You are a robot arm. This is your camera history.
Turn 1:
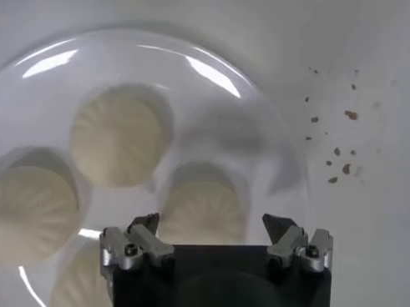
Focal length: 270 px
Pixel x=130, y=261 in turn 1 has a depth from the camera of 140 mm.
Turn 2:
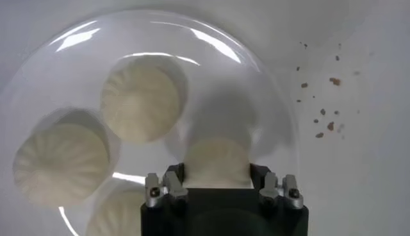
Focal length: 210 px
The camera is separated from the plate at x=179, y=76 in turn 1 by 253 mm.
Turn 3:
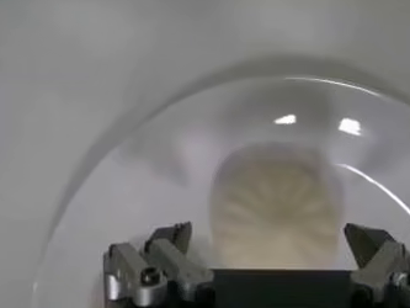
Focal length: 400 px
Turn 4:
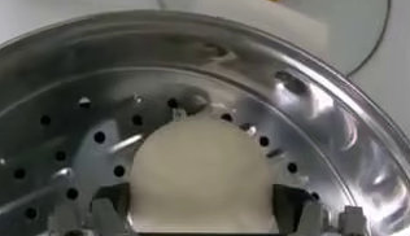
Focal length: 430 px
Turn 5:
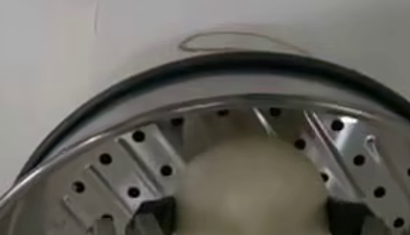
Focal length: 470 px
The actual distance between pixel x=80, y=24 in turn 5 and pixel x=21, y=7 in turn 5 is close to 46 mm.
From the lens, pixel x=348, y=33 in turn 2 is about 266 mm away.
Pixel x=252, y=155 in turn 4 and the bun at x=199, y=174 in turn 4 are 31 mm apart.
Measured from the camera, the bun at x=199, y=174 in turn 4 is 229 mm away.
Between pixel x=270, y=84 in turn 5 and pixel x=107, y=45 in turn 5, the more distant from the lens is pixel x=107, y=45 in turn 5.
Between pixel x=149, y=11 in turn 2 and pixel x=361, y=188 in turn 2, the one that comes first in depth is pixel x=149, y=11 in turn 2.
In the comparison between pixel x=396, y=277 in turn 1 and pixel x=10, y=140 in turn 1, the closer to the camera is pixel x=10, y=140 in turn 1.
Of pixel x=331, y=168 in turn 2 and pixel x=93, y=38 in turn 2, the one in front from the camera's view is pixel x=93, y=38 in turn 2.
